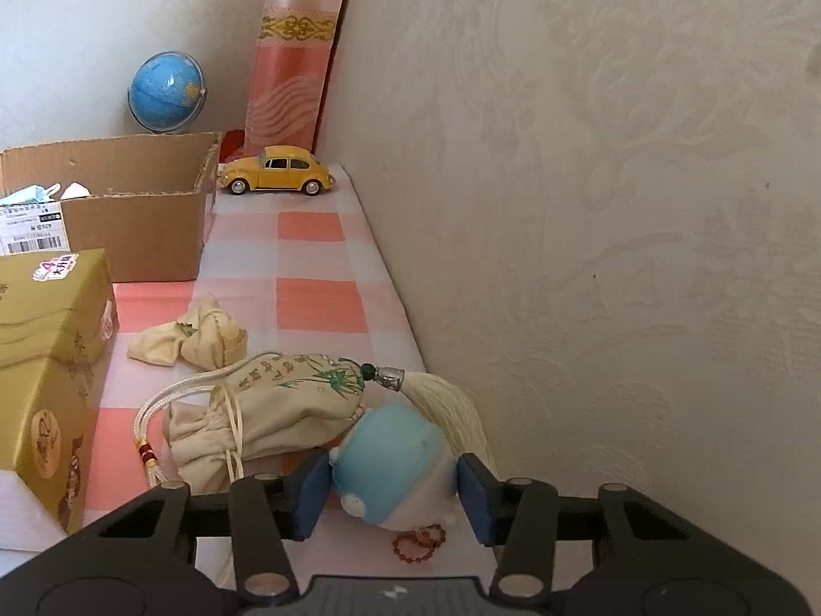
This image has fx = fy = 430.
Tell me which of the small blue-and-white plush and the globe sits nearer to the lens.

The small blue-and-white plush.

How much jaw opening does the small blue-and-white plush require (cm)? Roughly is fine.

4 cm.

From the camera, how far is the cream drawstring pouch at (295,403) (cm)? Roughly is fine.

15 cm.

